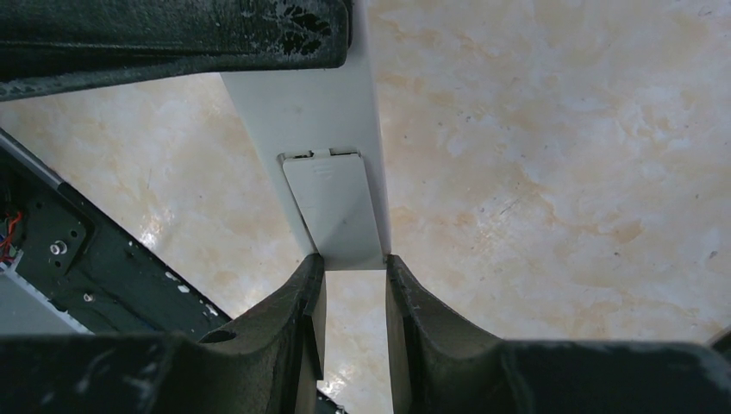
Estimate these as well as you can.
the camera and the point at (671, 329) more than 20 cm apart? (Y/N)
Y
